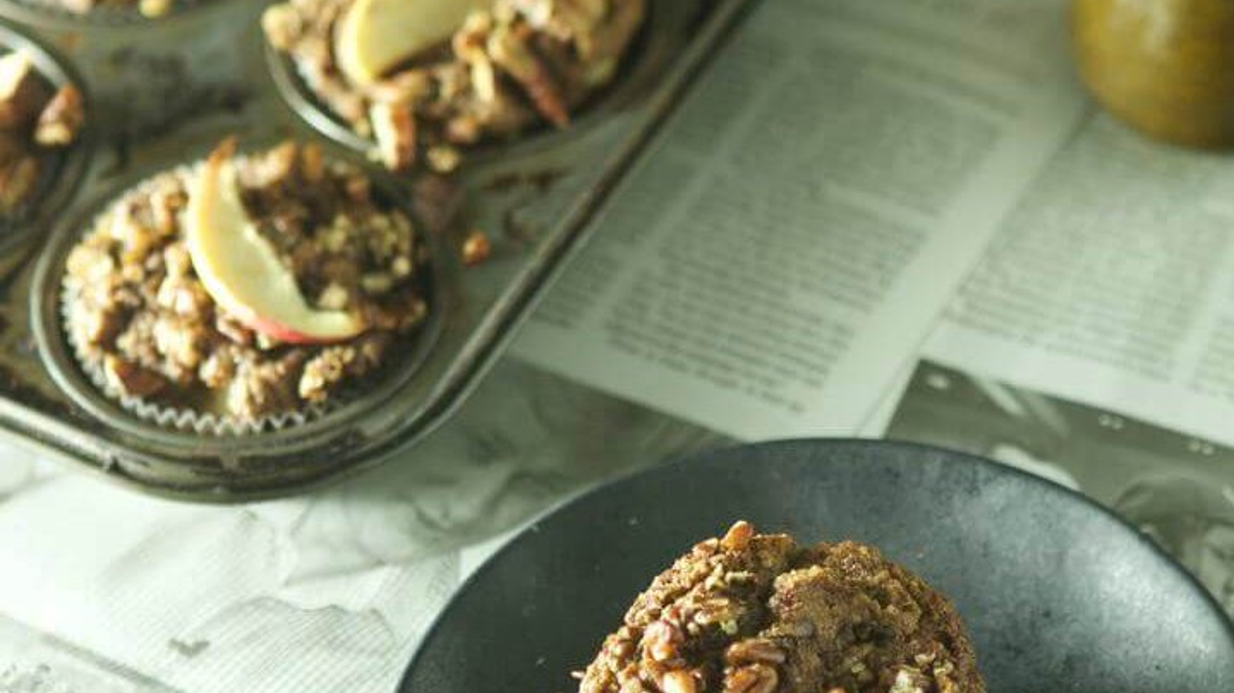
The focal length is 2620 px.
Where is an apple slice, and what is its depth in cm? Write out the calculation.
Position in the image: (249, 263)
Opposite edges: (194, 186), (309, 342)
Apparent size = sqrt((309 - 194)^2 + (342 - 186)^2) = 194 px
Physical size: about 4.2 cm
Distance from the camera = focal length * physical size / apparent size = 2620 * 4.2 / 194 = 56.7 cm
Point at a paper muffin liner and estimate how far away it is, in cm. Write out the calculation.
Position in the image: (189, 412)
Opposite edges: (59, 309), (333, 409)
Apparent size = sqrt((333 - 59)^2 + (409 - 309)^2) = 292 px
Physical size: about 6.3 cm
Distance from the camera = focal length * physical size / apparent size = 2620 * 6.3 / 292 = 56.5 cm
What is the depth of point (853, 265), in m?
0.63
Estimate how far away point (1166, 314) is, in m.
0.61
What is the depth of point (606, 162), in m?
0.60
